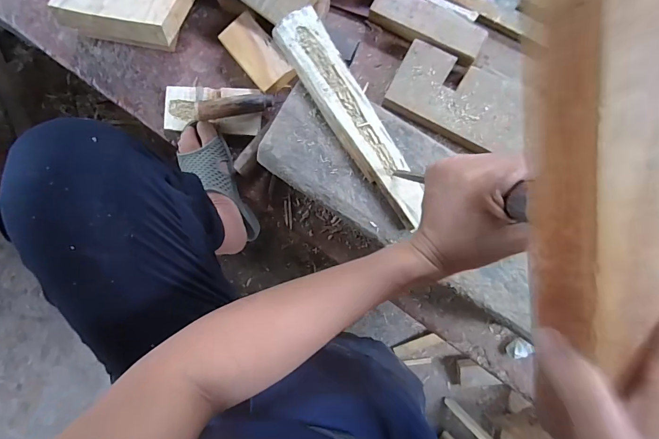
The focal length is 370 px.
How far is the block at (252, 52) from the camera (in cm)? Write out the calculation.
Opposite edges: (231, 22), (283, 87)
Real size ≈ 13.9 cm
Size in pixels = √((283 − 231)² + (87 − 22)²) = 83 px
Distance = focal length × real size / size in pixels = 370 × 13.9 / 83 = 62.0 cm
